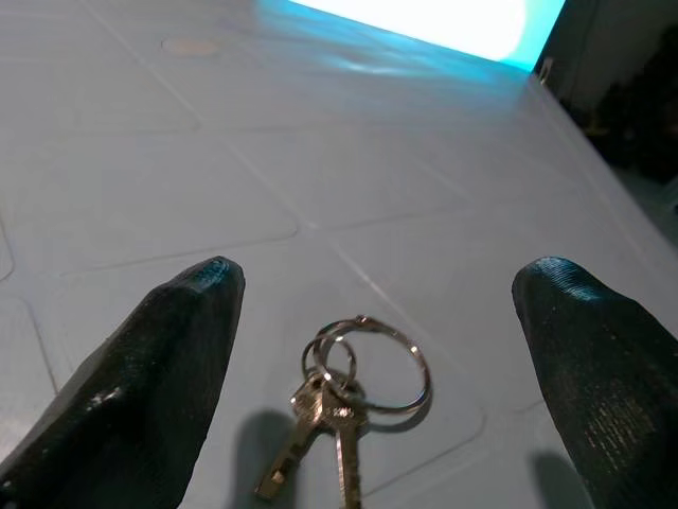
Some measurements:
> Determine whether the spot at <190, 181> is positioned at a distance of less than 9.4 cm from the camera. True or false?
False
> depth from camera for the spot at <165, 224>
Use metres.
About 0.167 m
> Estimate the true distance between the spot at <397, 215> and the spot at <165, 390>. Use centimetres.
About 15.7 cm
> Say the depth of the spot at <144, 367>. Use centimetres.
About 6.1 cm
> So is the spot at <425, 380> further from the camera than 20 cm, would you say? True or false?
False
